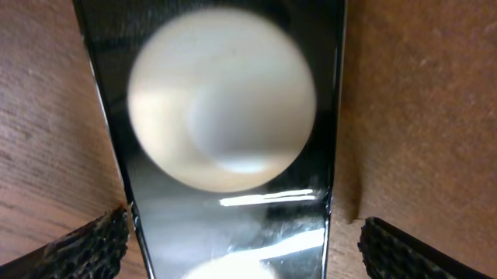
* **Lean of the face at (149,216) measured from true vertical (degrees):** 83 deg
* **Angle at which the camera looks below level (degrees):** 70 deg
